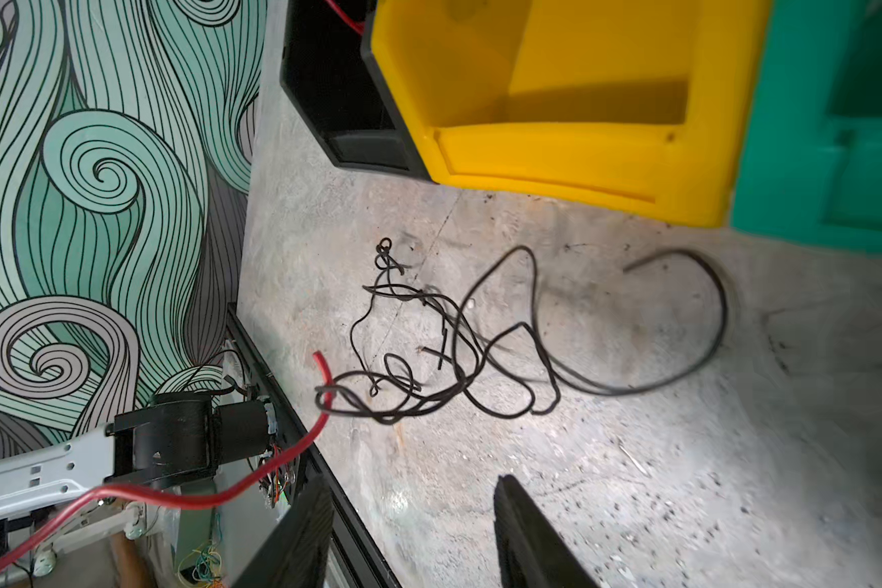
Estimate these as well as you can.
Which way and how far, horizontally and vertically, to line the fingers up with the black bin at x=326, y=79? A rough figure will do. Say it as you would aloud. left: five centimetres, up: eleven centimetres
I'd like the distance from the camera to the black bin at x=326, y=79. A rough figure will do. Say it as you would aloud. twenty-four centimetres
